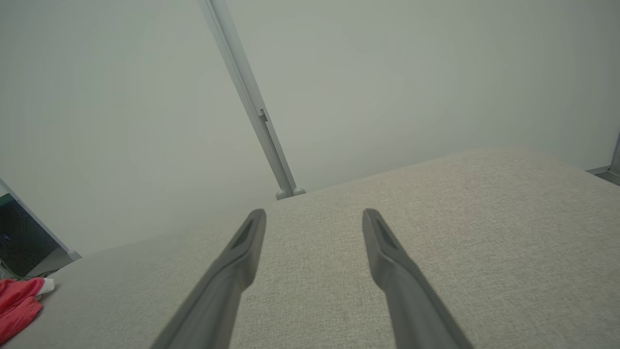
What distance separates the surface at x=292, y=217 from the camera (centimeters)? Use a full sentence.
The surface at x=292, y=217 appears at a camera distance of 39.0 cm.
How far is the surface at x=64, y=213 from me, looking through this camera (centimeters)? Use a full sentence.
Measured from the camera, the surface at x=64, y=213 is 88.4 cm away.
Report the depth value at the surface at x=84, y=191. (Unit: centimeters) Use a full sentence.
The z-distance from the camera to the surface at x=84, y=191 is 83.5 cm.
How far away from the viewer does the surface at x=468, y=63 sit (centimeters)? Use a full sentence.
From the viewpoint of this photo, the surface at x=468, y=63 is 58.2 cm away.
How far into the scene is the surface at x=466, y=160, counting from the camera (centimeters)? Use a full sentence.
Measured from the camera, the surface at x=466, y=160 is 40.2 cm away.
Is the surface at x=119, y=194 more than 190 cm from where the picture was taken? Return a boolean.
False
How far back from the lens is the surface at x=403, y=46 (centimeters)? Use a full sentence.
The surface at x=403, y=46 sits 57.7 cm from the camera.
